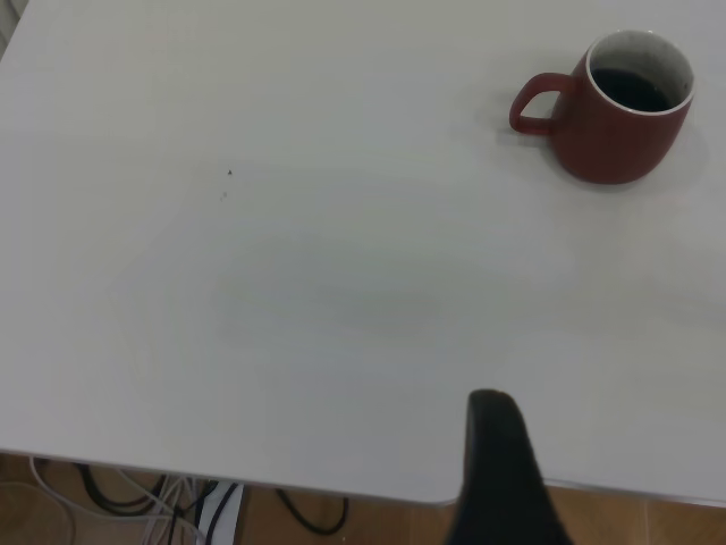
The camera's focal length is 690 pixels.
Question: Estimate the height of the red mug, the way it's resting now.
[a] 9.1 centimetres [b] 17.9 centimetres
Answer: [a]

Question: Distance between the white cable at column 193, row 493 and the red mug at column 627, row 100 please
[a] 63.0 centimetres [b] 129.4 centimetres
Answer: [b]

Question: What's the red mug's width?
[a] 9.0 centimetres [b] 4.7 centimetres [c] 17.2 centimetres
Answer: [a]

